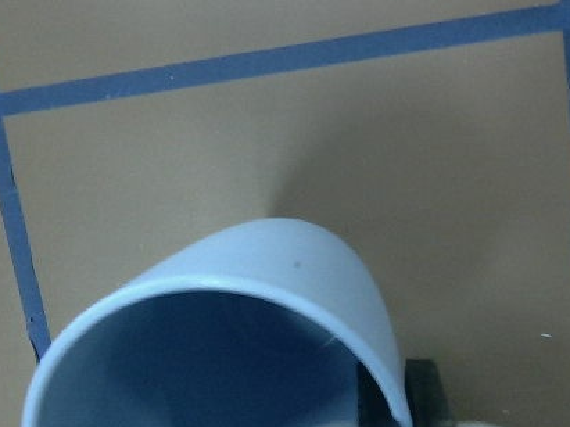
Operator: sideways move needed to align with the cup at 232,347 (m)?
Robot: Measured sideways from the fingers, the position of the cup at 232,347 is 0.056 meters to the left.
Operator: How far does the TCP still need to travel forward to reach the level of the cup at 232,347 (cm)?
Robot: The cup at 232,347 lies ahead of the gripper tips, along the gripper axis, by 7.2 centimeters.
